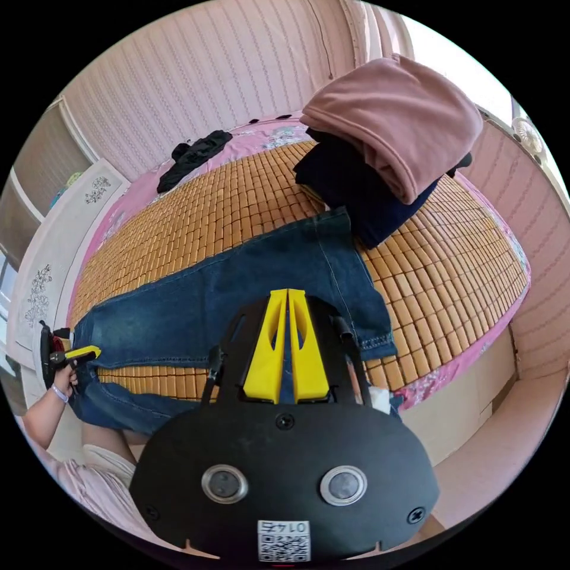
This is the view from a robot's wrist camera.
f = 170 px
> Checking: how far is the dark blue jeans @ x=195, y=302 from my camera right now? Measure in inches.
11.7 in
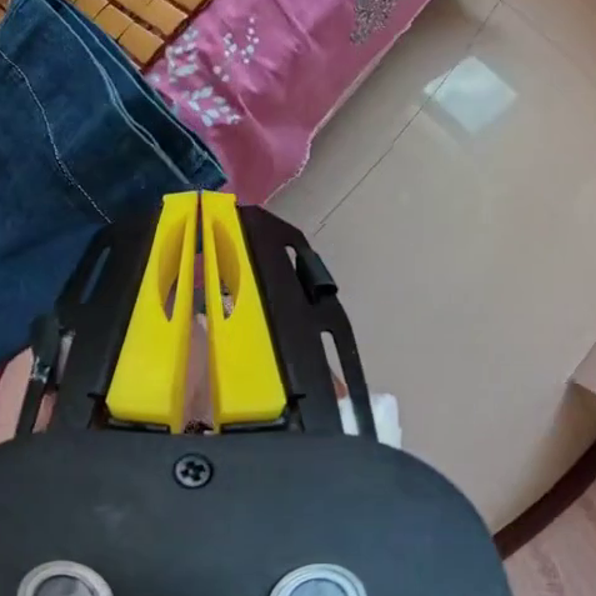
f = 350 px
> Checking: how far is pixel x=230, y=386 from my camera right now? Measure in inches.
2.7 in
